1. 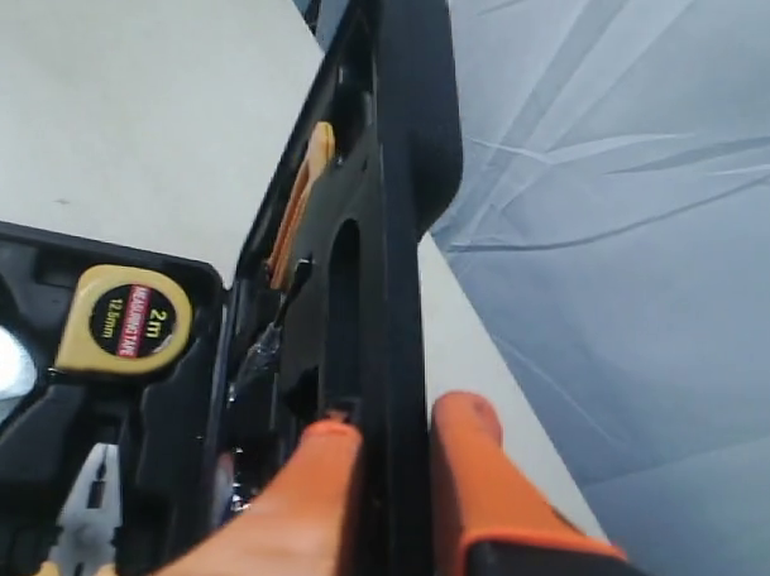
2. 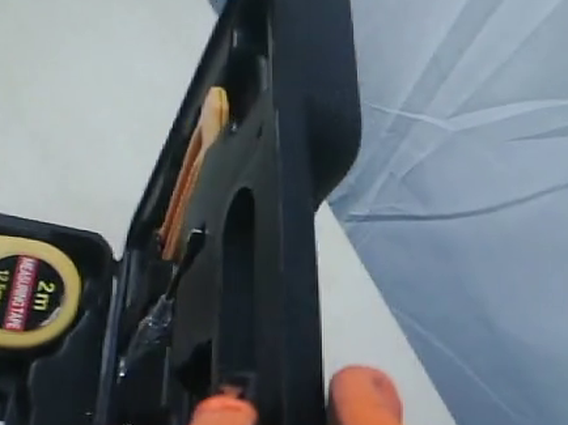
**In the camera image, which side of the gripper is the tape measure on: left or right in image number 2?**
Left.

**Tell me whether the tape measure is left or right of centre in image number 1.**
Left.

